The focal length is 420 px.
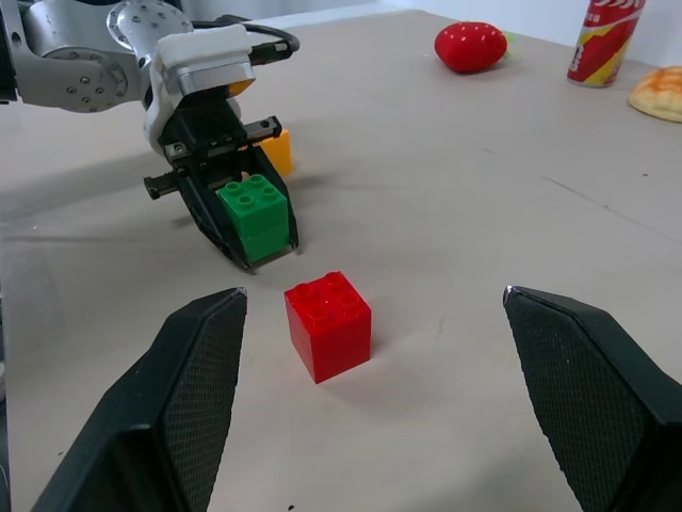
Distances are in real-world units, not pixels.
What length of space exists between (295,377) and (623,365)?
159 millimetres

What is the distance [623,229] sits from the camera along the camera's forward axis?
287mm

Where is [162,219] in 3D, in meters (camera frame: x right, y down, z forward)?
(-0.129, -0.026, 0.310)

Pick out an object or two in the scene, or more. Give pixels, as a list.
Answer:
- yellow cube [275,149]

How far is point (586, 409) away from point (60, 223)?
345mm

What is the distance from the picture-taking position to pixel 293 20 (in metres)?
0.839

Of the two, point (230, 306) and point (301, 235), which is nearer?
point (230, 306)

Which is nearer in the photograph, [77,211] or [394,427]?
[394,427]

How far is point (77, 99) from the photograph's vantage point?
281mm

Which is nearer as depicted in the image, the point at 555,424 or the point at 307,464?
the point at 555,424

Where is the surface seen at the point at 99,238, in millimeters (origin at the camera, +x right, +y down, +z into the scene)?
(-167, -11, 294)

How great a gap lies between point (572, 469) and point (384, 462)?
0.107m

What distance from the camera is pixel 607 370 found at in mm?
65

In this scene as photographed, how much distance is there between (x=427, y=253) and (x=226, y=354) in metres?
0.204

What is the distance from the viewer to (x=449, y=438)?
0.176 metres

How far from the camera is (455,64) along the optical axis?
1.832 ft

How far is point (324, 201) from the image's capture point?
324 mm

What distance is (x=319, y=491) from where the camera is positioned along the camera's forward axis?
0.161m
